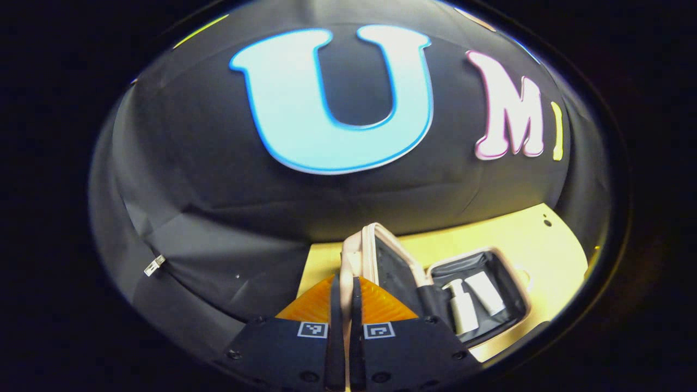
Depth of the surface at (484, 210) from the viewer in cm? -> 46.0cm
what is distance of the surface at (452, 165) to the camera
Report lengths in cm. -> 31.1cm
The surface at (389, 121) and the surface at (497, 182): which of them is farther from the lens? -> the surface at (497, 182)
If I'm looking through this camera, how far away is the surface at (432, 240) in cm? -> 52.6cm
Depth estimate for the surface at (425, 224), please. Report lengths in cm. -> 47.9cm
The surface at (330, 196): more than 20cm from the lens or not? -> yes
